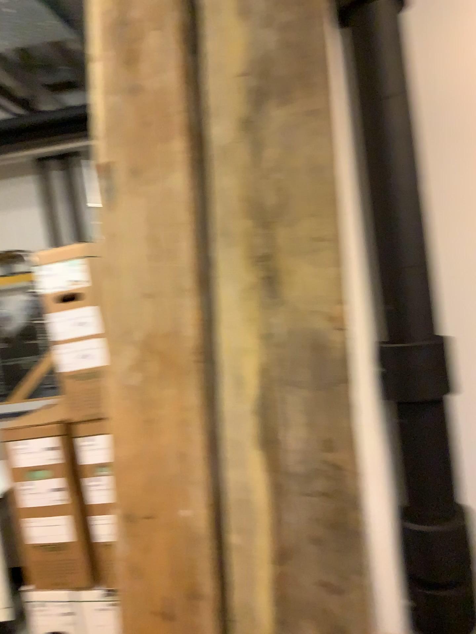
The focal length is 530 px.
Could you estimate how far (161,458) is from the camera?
1182mm

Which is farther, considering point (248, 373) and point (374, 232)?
point (374, 232)

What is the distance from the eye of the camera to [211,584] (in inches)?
42.9

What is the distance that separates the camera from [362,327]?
1070mm

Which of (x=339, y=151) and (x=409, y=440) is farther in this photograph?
(x=409, y=440)

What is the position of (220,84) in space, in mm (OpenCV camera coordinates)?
(-34, -474, 1105)

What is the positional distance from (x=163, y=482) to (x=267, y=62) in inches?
36.7

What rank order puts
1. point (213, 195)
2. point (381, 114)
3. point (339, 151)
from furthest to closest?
point (381, 114), point (213, 195), point (339, 151)

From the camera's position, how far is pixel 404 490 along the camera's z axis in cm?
144

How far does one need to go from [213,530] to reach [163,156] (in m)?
0.82

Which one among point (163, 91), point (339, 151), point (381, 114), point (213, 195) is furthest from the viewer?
point (381, 114)

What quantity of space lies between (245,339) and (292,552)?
422 millimetres

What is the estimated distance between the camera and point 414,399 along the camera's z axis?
1.34 m

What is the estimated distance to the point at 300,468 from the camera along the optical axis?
1014 millimetres

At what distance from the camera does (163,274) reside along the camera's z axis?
1188 millimetres

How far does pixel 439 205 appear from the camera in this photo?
4.94ft

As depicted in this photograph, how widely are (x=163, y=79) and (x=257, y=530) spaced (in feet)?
3.23

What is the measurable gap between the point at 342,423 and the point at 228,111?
0.68 m

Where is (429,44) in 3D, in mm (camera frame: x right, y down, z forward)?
(533, -738, 1463)

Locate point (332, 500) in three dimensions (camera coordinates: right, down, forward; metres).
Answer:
(0.19, 0.37, 1.03)

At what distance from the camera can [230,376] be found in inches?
42.1

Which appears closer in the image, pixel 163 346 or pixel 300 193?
pixel 300 193

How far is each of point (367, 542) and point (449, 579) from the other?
2.37 feet
